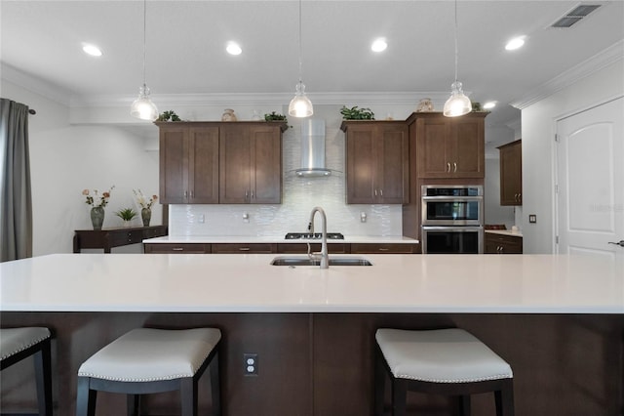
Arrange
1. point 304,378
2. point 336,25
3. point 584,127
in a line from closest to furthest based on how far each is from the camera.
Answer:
point 304,378 < point 336,25 < point 584,127

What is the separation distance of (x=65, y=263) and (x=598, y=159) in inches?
188

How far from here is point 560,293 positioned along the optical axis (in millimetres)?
1155

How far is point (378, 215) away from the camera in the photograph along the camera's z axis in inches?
160

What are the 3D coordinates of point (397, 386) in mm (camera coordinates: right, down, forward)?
(301, 629, 1045)

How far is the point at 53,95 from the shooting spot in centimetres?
388

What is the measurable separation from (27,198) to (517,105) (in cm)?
645

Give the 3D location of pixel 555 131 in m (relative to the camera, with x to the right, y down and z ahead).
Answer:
(2.97, -0.93, 3.61)

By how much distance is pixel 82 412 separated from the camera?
1064 mm

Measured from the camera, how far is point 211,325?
1.38m

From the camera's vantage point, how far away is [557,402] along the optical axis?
137cm

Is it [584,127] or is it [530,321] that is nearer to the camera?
[530,321]

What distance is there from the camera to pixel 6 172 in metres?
3.29

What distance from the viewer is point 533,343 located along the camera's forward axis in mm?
1356

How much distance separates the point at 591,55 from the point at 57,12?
16.2ft

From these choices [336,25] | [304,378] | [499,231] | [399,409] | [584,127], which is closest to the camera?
[399,409]

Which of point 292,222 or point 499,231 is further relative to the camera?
point 499,231

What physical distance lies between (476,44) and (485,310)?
2798 millimetres

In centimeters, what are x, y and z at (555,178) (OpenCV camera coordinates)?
(297, -36, 361)

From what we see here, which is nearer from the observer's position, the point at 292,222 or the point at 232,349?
the point at 232,349

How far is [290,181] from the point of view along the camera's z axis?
13.4 ft

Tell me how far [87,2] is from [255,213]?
2.62m

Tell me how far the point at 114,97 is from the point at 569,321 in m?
5.13
